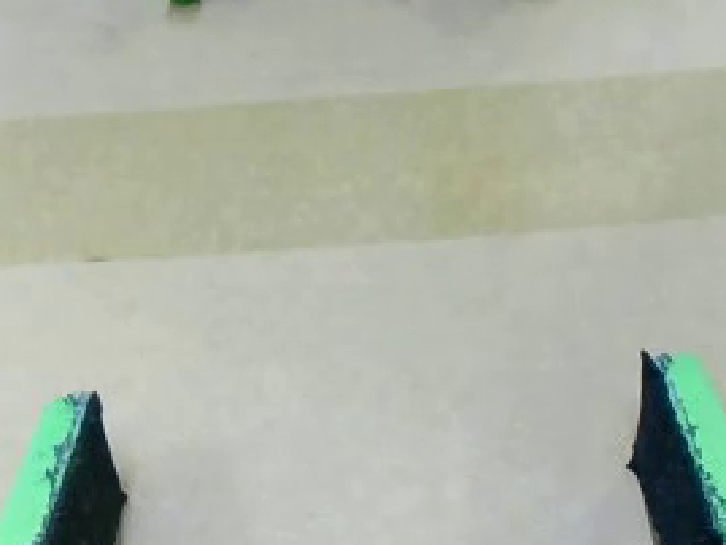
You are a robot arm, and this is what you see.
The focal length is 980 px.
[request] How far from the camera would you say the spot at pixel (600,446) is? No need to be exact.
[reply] 6 in
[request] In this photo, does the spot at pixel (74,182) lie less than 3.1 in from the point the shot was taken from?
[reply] No
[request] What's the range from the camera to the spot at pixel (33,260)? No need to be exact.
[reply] 7 in
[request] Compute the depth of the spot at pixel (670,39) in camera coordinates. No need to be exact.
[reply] 8 in
